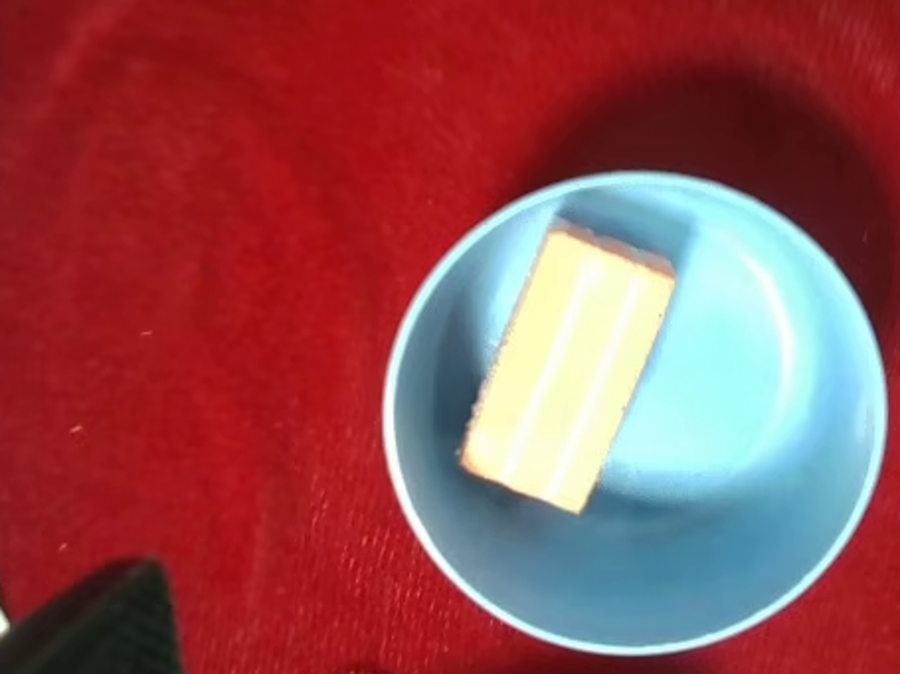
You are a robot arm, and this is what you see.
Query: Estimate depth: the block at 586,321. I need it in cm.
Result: 29.2 cm
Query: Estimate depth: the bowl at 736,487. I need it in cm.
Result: 33.1 cm
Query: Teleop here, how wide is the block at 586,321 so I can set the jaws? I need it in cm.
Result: 3.4 cm
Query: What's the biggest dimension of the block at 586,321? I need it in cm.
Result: 6.7 cm
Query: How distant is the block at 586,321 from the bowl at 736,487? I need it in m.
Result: 0.072 m
